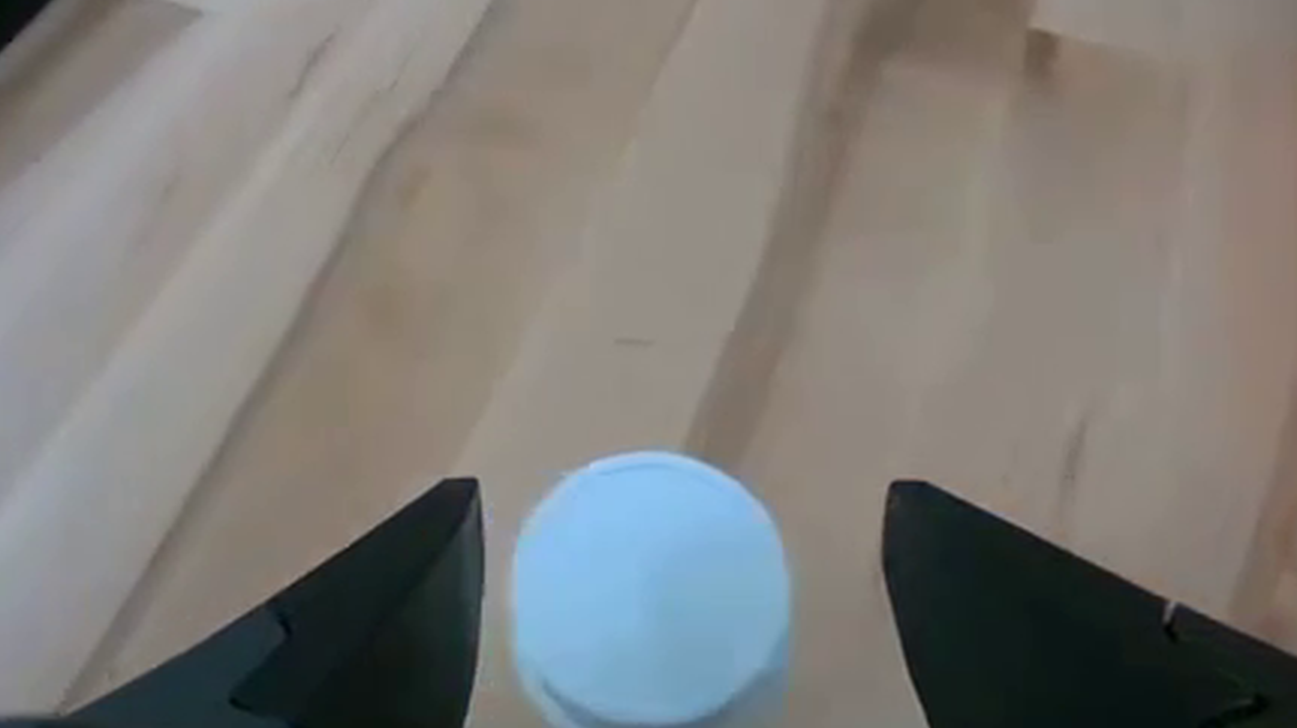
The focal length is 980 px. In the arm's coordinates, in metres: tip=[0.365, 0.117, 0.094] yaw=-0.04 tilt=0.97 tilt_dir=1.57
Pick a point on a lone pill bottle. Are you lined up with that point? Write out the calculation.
Lone pill bottle: pixel (651, 615)
Going straight down, the gripper lands at: (684, 588)
Gap right in the image ≈ -0.005 m
Gap up in the image ≈ -0.003 m
Image right, in the arm's axes = (cos(yaw), sin(yaw)) = (cos(-0.04), sin(-0.04)) = (0.999, -0.040)
Image up, in the arm's axes = (-sin(yaw), cos(yaw)) = (0.040, 0.999)
Move = gap right * image right + gap up * image up = -0.005 * (0.999, -0.040) + (-0.003) * (0.040, 0.999) = (-0.005, -0.003) m
New position = tip + move = (0.365, 0.117) + (-0.005, -0.003) = (0.360, 0.114) m
Length of the move = sqrt((-0.005)^2 + (-0.003)^2) = 0.006 m
Lined up (within 0.02 m)? 0.006 < 0.02, so yes
